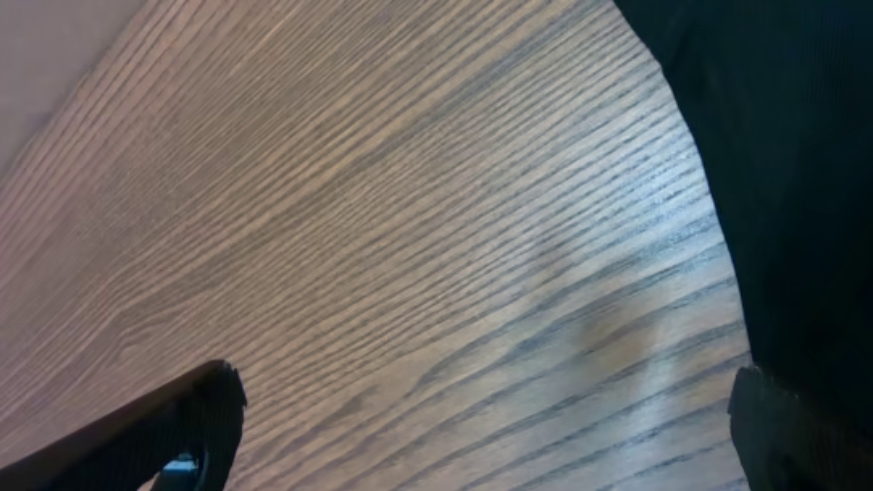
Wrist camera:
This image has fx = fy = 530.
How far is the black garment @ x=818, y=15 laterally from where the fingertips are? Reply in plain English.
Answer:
In the left-right direction, the black garment @ x=818, y=15 is displaced from the claw by 9.4 centimeters to the right.
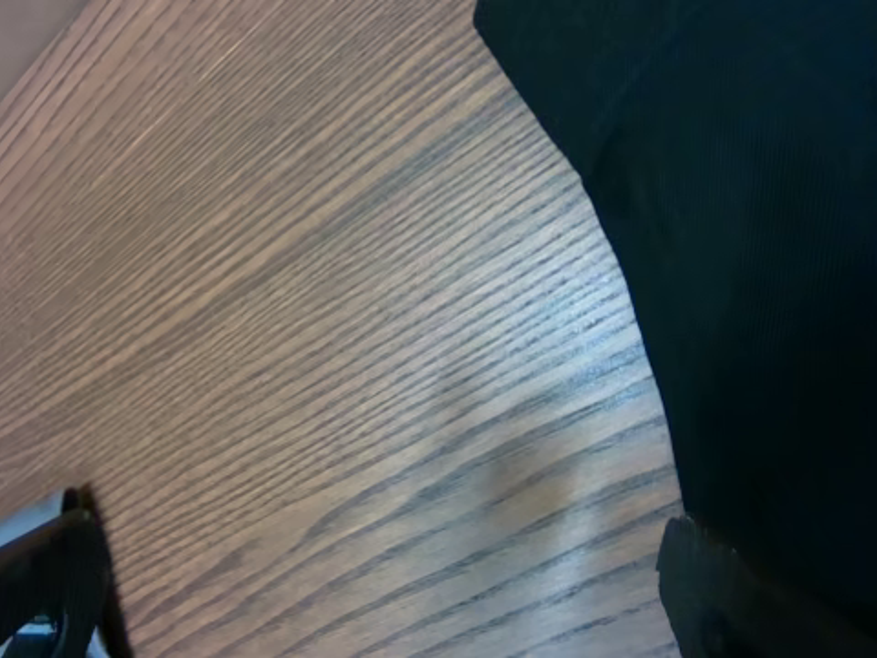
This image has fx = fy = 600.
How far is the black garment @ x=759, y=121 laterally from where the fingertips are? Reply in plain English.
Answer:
In the left-right direction, the black garment @ x=759, y=121 is displaced from the claw by 8.8 centimeters to the right.
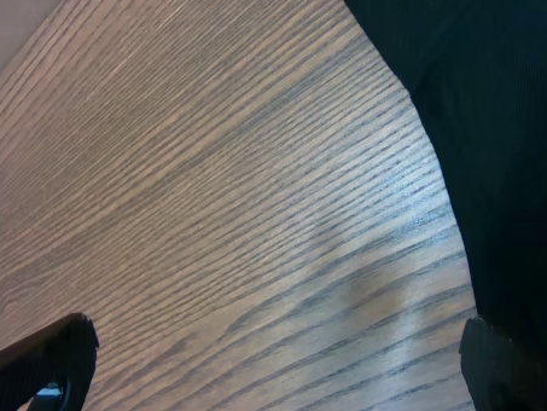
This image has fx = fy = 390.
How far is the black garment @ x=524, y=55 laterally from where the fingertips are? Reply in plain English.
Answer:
In the left-right direction, the black garment @ x=524, y=55 is displaced from the claw by 9.3 centimeters to the right.
